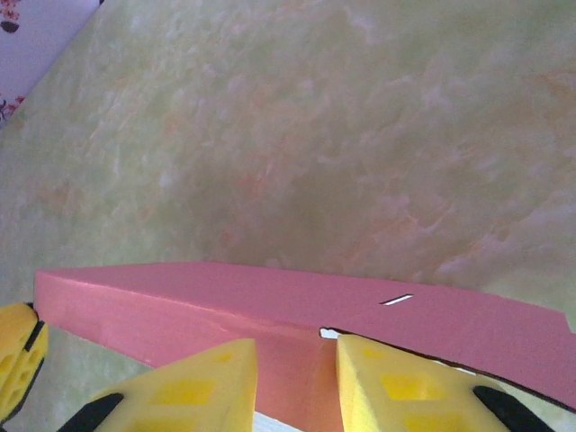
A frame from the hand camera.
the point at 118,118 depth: 423mm
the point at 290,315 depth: 112mm
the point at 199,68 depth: 344mm
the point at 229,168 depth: 304mm
